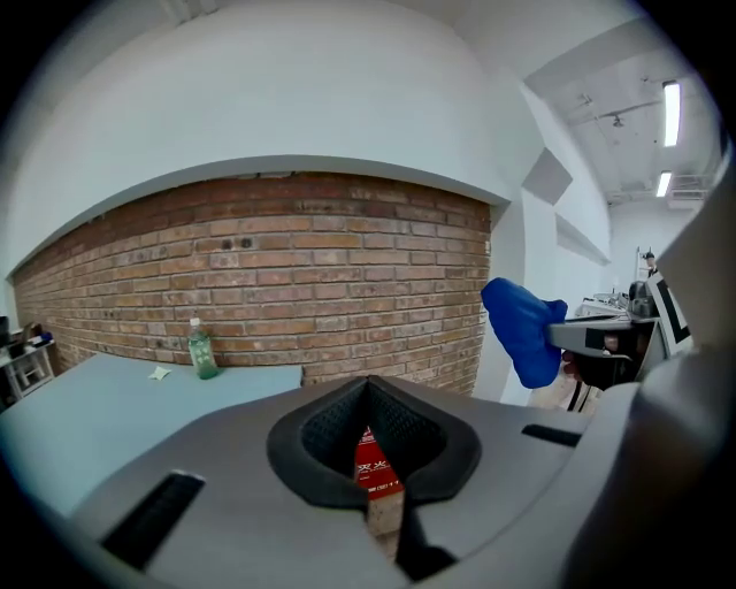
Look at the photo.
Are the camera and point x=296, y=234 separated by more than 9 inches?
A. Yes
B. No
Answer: A.
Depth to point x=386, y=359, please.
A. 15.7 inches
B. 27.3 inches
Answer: B.
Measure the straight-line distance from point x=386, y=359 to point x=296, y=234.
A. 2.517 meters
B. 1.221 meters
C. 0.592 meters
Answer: C.
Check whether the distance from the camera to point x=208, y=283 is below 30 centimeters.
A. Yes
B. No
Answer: B.
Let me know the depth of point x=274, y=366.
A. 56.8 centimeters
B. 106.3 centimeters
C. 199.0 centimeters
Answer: A.
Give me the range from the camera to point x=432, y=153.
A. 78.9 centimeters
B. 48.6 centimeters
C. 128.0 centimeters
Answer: B.
